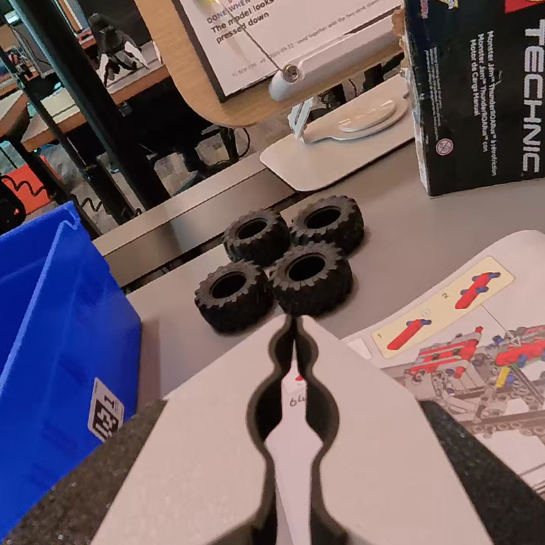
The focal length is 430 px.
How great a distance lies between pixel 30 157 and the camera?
1.785 m

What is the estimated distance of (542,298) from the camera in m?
0.200

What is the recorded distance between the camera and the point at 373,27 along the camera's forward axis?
0.345 meters

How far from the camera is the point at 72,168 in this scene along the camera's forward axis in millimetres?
3035

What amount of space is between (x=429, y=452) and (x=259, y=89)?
33.2 centimetres

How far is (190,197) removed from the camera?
556 mm

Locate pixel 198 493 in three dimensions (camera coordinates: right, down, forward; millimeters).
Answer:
(-13, 39, 69)

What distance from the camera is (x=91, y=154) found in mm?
1791

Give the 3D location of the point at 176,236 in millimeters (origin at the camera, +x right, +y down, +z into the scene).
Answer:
(-99, -30, 485)

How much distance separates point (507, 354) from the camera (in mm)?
197

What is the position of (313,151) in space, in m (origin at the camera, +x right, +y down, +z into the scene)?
(0.047, -0.120, 0.504)

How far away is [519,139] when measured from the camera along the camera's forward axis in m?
0.303

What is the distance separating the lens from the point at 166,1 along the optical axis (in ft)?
1.182
